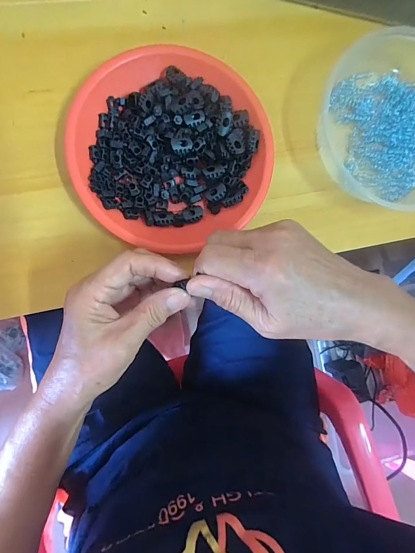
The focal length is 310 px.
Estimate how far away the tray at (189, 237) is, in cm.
30.8
